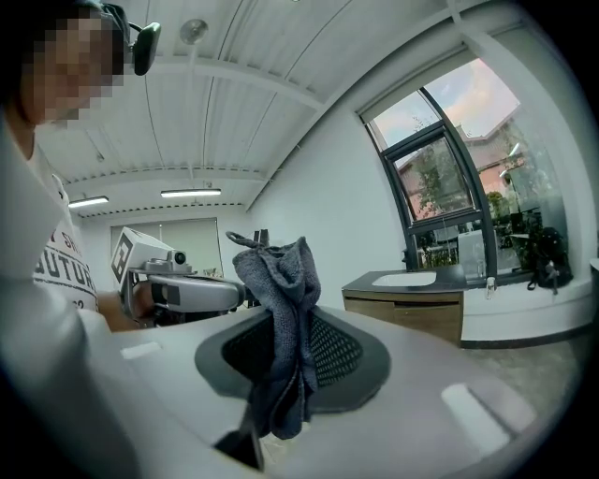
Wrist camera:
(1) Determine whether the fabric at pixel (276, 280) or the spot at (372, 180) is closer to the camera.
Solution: the fabric at pixel (276, 280)
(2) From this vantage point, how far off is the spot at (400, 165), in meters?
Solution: 1.260 meters
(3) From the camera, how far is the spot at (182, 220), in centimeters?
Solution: 338.5 centimeters
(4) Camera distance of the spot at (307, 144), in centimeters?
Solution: 198.4 centimeters
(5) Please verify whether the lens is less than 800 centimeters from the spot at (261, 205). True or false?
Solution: true
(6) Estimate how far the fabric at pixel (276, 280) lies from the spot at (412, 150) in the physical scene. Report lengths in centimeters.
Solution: 185.7 centimeters
